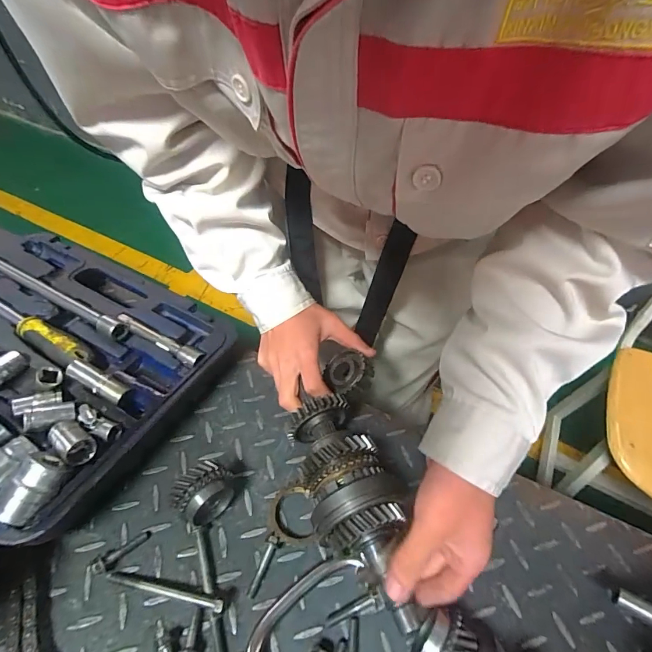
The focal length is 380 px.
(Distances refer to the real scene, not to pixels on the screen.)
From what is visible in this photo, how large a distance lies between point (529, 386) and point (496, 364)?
0.028 m

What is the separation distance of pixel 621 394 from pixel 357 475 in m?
0.697

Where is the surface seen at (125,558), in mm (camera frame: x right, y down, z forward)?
(-170, 198, 322)

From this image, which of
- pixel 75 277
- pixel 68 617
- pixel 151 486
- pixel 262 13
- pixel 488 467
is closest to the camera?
pixel 262 13

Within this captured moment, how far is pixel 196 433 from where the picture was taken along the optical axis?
405 mm

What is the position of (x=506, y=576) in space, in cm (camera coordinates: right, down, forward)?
(15.5, 21.6, 32.6)

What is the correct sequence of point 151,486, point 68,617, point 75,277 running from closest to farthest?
point 68,617
point 151,486
point 75,277

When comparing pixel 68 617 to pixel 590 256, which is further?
pixel 68 617

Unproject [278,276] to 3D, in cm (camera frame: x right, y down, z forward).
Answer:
(-5.3, -5.4, 42.0)

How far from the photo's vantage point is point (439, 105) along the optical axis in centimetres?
17.5

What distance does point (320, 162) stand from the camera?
0.749 ft

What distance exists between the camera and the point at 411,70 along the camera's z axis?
0.169 meters

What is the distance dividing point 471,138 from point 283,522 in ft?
1.101

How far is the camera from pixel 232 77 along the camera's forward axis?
0.226m

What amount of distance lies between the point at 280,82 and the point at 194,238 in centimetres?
24.2

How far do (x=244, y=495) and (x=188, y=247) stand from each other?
260 millimetres

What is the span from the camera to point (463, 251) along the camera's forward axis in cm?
45.1

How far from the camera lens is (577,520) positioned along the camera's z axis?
357 mm

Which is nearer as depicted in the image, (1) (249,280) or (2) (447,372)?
(2) (447,372)

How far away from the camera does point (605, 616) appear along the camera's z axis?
1.010 ft

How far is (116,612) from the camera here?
301mm

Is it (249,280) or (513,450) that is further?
(249,280)

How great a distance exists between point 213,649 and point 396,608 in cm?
14.5
